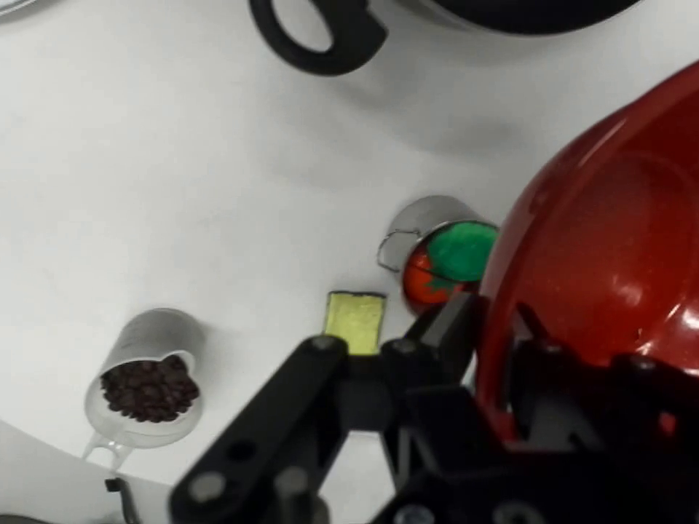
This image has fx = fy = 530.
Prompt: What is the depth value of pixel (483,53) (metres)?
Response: Pixel (483,53) appears at a camera distance of 0.403 m.

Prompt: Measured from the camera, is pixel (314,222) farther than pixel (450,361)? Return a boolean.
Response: True

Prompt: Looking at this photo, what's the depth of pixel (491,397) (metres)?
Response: Relative to the camera, pixel (491,397) sits at a depth of 0.100 m.

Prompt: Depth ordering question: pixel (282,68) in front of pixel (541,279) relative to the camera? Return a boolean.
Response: False

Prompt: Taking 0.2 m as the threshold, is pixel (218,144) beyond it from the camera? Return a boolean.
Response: True

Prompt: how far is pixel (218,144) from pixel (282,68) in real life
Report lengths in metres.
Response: From pixel (282,68) to pixel (218,144) it is 0.074 m.

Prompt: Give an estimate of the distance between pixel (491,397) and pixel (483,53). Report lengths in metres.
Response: Pixel (491,397) and pixel (483,53) are 0.363 m apart.

